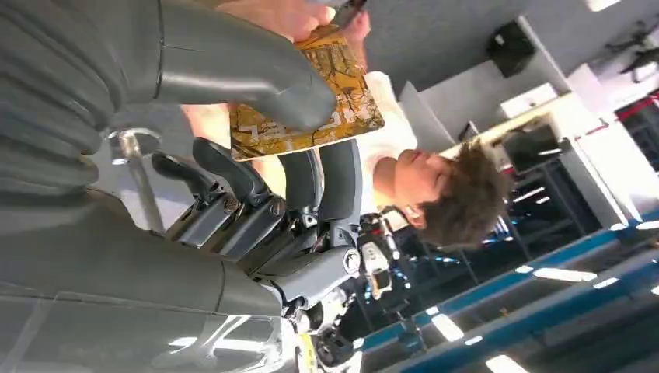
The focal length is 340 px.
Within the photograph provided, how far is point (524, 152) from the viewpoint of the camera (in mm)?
2752

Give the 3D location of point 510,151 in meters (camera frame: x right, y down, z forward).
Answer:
(1.510, -0.318, 2.784)

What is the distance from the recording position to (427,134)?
2.778 m

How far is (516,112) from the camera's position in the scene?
2.452m

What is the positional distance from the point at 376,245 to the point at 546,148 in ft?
7.178

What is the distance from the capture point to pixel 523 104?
8.057 feet

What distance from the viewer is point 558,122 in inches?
102.77

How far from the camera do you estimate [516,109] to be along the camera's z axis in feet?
8.058

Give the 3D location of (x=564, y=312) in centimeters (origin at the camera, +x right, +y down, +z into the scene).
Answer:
(237.2, 124.8, 335.9)

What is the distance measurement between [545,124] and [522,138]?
0.613 ft

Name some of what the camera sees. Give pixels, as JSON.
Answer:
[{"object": "card", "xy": [351, 91]}]

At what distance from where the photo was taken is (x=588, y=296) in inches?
131.47

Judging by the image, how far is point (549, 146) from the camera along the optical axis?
2.686 m
